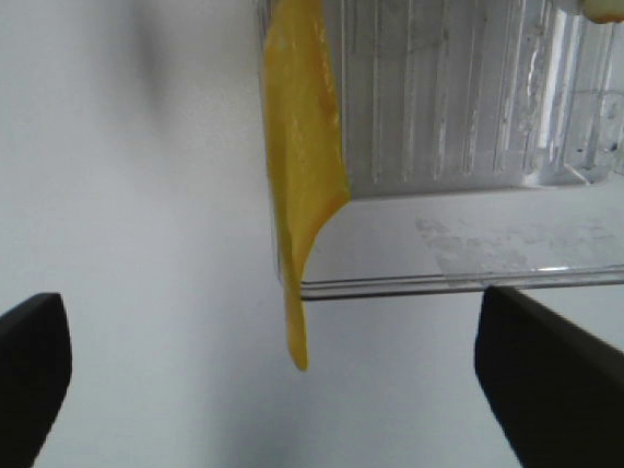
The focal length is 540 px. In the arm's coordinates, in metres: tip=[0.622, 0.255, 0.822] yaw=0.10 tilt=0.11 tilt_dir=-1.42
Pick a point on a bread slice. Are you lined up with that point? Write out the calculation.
Bread slice: at (603, 7)
Where the gripper would land: (267, 161)
Offset right in the picture ≈ 0.101 m
Offset up in the picture ≈ 0.058 m
Picture right, in the arm's axes = (cos(yaw), sin(yaw)) = (cos(0.10), sin(0.10)) = (0.995, 0.100)
Picture up, in the arm's axes = (-sin(yaw), cos(yaw)) = (-0.100, 0.995)
Move = offset right × picture right + offset up × picture up = 0.101 × (0.995, 0.100) + 0.058 × (-0.100, 0.995) = (0.095, 0.068) m
Goal = tip + move = (0.622, 0.255) + (0.095, 0.068) = (0.717, 0.323) m
Length of the move = √(0.095² + 0.068²) = 0.117 m
Lined up (within 0.02 m)? 0.117 ≥ 0.02, so no
